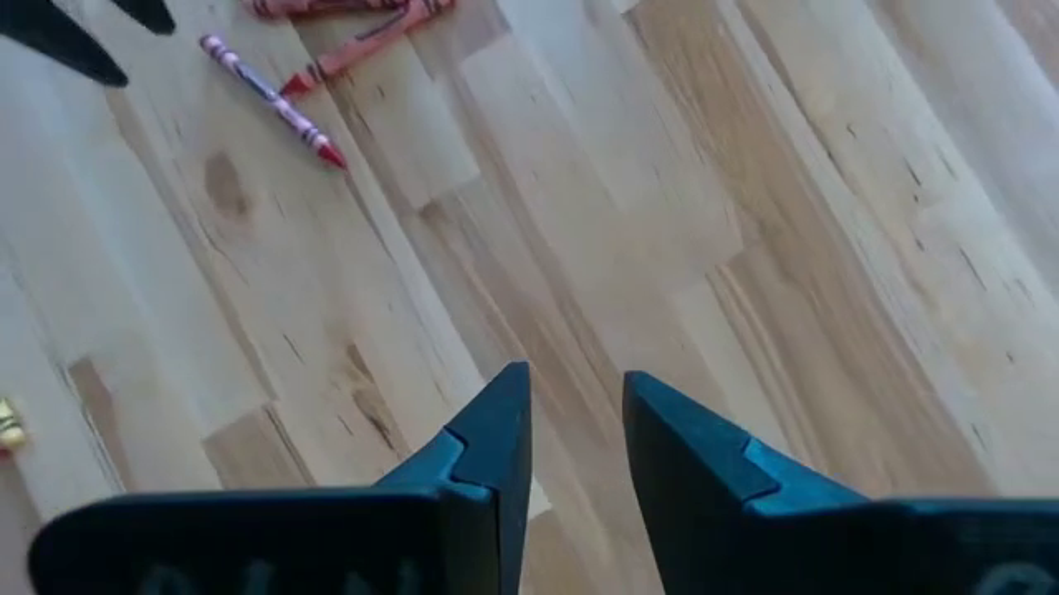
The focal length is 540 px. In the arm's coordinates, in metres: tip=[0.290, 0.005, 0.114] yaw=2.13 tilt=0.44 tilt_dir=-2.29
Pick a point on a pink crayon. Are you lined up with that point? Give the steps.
Pink crayon: at (268, 95)
Where the gripper would land: (602, 358)
Gap right in the image ≈ -0.151 m
Gap up in the image ≈ 0.119 m
Image right, in the arm's axes = (cos(yaw), sin(yaw)) = (cos(2.13), sin(2.13)) = (-0.531, 0.848)
Image up, in the arm's axes = (-sin(yaw), cos(yaw)) = (-0.848, -0.531)
Move = gap right * image right + gap up * image up = -0.151 * (-0.531, 0.848) + 0.119 * (-0.848, -0.531) = (-0.021, -0.191) m
Goal = tip + move = (0.290, 0.005) + (-0.021, -0.191) = (0.269, -0.186) m
Length of the move = sqrt((-0.021)^2 + (-0.191)^2) = 0.192 m
Lined up (within 0.02 m)? 0.192 >= 0.02, so no
